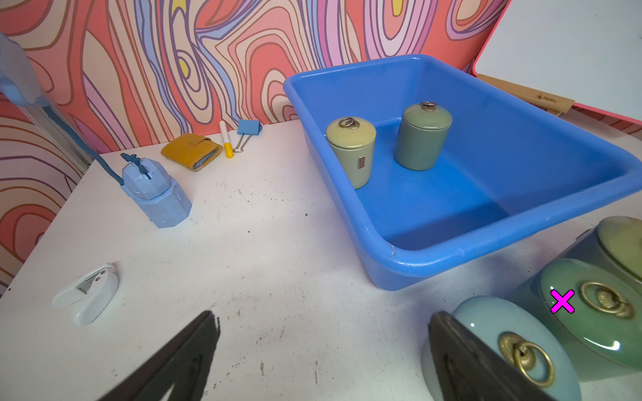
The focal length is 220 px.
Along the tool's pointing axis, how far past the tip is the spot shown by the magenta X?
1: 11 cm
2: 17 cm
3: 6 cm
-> 3
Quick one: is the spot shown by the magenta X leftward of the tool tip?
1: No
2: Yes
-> 1
